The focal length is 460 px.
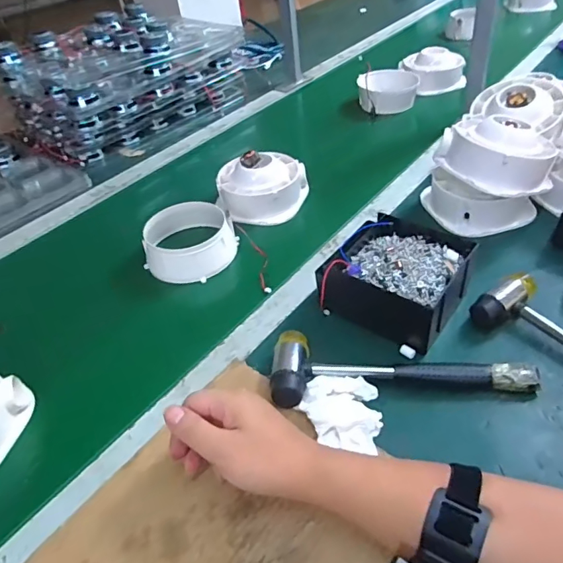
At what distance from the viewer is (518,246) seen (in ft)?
1.942

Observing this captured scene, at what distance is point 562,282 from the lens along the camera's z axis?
532 mm

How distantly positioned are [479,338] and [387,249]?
135mm

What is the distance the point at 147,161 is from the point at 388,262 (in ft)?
1.848

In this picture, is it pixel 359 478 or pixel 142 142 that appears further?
pixel 142 142

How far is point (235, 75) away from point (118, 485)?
0.917 m

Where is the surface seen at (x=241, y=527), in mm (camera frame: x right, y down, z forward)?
(-32, 197, 371)

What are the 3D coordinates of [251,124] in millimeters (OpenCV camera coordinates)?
(-72, -386, 1114)

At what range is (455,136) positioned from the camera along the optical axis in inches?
23.47

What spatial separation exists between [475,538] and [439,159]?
0.481 metres

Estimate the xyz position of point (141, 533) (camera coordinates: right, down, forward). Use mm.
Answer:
(-113, 204, 376)

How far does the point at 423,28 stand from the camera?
184.6cm

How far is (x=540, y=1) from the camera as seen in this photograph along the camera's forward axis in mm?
1386

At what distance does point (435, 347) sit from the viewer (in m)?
0.469

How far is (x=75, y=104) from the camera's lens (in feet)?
2.700

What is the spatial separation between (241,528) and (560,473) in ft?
0.876

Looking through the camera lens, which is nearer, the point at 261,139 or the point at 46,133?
the point at 46,133

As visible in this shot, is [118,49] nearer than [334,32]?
Yes

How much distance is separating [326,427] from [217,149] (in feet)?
2.787

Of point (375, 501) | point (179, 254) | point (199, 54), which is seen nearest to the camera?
point (375, 501)

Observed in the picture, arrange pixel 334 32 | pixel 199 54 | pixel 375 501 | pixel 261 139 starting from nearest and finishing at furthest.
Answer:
pixel 375 501 < pixel 199 54 < pixel 261 139 < pixel 334 32

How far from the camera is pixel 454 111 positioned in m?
0.925

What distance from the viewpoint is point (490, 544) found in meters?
0.288
